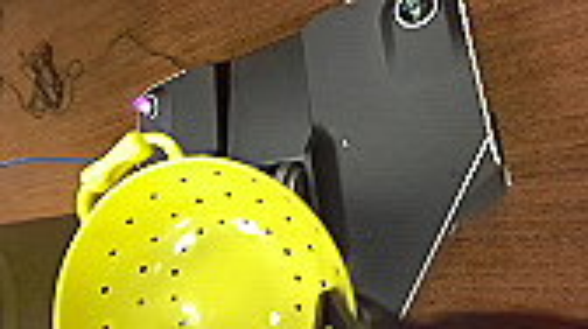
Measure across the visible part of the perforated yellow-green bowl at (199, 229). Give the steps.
True span ≈ 10.8 cm
Opposite edges: (78, 229), (323, 229)
Span in pixels = 323 - 78 = 245 px
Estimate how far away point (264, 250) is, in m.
0.158
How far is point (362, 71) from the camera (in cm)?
46.3
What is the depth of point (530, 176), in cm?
59.6
